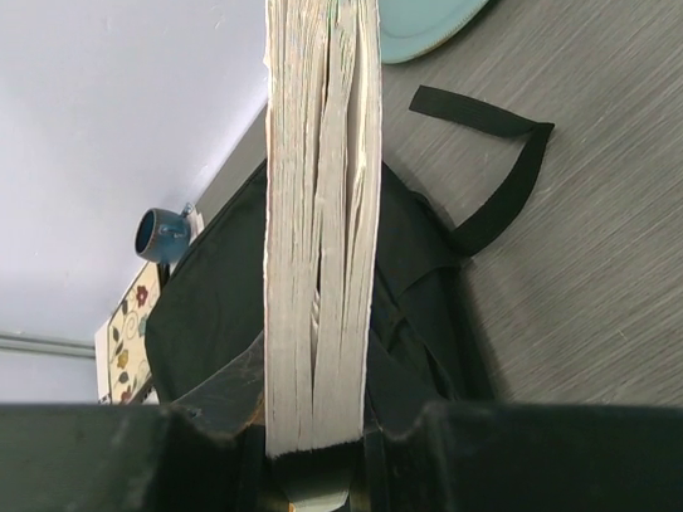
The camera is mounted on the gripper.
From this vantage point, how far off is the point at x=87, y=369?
101.1 cm
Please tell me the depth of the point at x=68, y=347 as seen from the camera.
100.2 cm
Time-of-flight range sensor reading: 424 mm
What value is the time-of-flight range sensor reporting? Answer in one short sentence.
The time-of-flight range sensor reports 424 mm.
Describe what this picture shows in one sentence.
A gripper holds a thick stack of pale pages, like a book, above a black bag with a strap on a grey surface, with a blue mug, a floral-patterned item and part of a light green plate nearby.
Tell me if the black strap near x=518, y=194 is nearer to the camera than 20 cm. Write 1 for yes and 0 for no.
0
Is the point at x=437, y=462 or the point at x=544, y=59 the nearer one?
The point at x=437, y=462
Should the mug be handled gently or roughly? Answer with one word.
Gently
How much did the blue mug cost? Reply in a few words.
Can't tell from the photo.
